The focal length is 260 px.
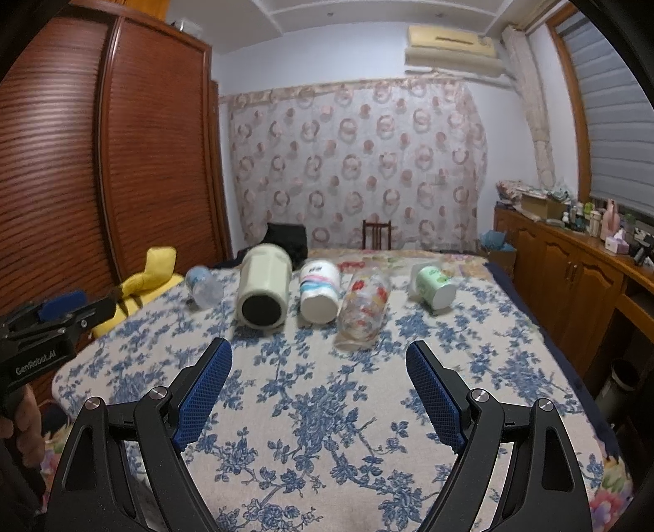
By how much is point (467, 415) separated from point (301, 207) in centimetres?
220.2

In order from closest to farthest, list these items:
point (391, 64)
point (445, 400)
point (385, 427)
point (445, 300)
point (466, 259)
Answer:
point (445, 400) → point (385, 427) → point (445, 300) → point (466, 259) → point (391, 64)

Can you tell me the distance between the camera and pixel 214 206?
4.313 feet

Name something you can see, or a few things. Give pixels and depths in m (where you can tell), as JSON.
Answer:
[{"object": "clear plastic bottle", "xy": [205, 287]}, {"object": "floral bedspread", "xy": [325, 412], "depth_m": 0.205}, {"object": "small green-printed cup", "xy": [435, 285], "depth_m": 0.347}, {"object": "large cream cup", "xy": [264, 287], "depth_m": 0.315}, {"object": "wooden cabinet", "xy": [575, 270]}]

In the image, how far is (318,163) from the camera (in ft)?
6.648

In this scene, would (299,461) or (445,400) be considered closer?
(445,400)

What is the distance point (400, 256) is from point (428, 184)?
0.883 meters

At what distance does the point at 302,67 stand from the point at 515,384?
248.1 centimetres

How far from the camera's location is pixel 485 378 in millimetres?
215

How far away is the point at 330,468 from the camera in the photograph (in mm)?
149

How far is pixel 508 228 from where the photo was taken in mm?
1642

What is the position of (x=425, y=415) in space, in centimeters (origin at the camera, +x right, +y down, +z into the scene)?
(9.0, 13.3, 18.8)

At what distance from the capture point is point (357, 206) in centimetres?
209.6

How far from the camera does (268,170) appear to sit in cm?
211.1

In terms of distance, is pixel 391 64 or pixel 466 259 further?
pixel 391 64

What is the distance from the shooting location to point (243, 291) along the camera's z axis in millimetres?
315

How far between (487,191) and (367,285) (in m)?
2.112

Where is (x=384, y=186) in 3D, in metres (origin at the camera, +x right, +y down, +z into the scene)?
(0.474, -0.651, 1.998)
